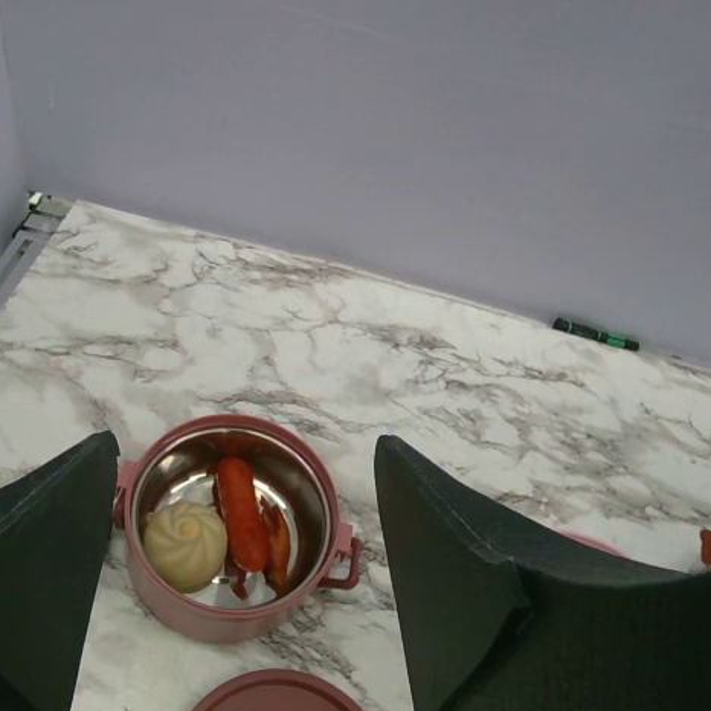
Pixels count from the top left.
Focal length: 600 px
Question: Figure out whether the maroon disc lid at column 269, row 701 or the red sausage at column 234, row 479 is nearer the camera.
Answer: The maroon disc lid, by the look of it.

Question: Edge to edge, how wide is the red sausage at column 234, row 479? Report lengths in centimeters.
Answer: Somewhere near 2.6 centimeters.

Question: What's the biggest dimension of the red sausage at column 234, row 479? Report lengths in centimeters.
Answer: I make the red sausage at column 234, row 479 about 8.6 centimeters.

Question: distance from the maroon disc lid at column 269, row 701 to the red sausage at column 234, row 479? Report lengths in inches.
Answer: That's roughly 5.9 inches.

